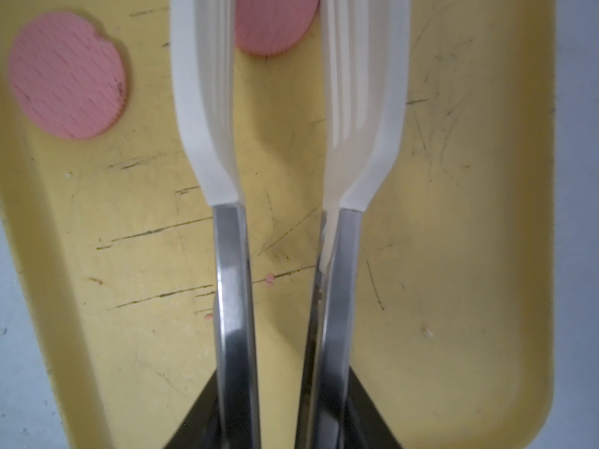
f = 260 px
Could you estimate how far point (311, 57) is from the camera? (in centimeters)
10.7 centimeters.
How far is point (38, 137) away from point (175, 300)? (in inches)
3.3 inches.
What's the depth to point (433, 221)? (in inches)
4.8 inches.
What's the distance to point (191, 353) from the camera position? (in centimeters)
11.9 centimeters.
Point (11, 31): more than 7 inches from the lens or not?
No.
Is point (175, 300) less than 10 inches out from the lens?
Yes.
